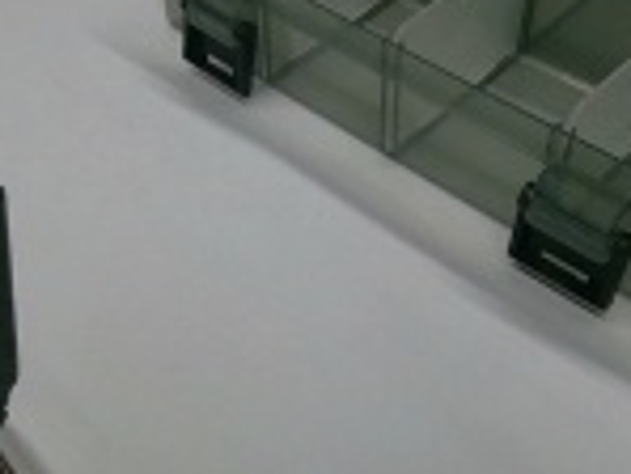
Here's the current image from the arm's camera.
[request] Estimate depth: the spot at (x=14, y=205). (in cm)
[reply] The spot at (x=14, y=205) sits about 24.9 cm away.
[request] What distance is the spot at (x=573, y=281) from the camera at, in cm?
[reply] That's 22.1 cm.
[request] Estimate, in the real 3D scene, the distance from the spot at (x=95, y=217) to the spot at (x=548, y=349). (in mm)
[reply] Approximately 120 mm.
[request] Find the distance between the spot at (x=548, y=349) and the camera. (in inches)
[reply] Around 8.6 in.
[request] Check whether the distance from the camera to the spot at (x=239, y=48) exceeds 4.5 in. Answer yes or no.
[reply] yes
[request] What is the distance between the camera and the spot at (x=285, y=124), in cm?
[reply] It's roughly 26.9 cm from the lens.
